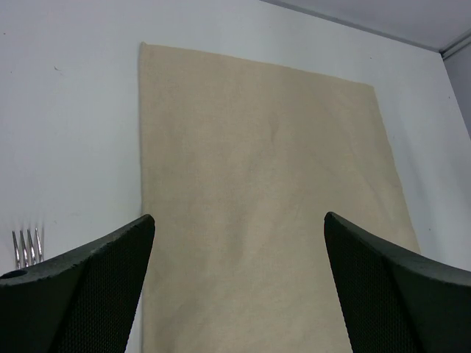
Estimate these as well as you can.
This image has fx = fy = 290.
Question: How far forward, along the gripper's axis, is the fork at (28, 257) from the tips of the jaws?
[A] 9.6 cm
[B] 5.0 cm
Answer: [B]

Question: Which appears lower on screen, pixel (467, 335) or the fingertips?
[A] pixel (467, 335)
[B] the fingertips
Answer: [A]

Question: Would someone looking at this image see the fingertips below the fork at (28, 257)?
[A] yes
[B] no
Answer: [B]

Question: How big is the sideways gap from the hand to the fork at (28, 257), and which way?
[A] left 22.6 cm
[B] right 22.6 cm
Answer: [A]

